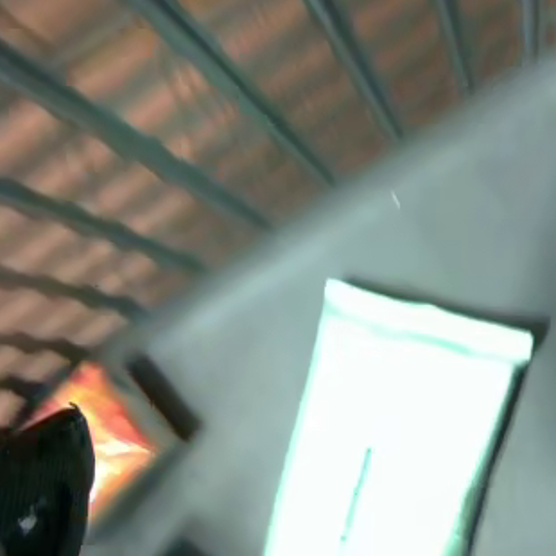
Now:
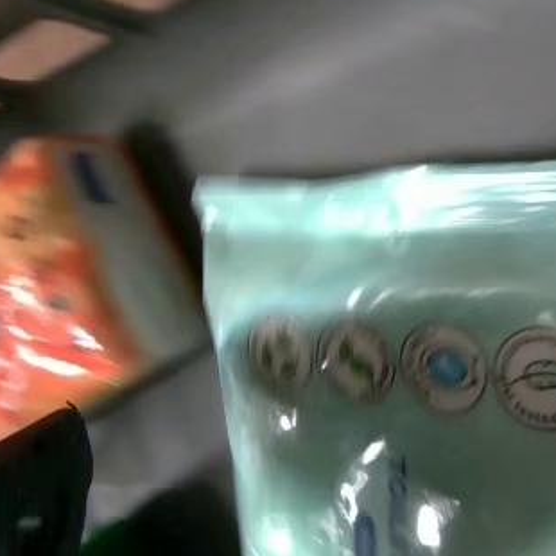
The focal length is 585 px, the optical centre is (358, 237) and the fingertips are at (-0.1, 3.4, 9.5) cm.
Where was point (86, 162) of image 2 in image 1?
[113, 372]
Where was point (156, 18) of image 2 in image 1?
[152, 309]
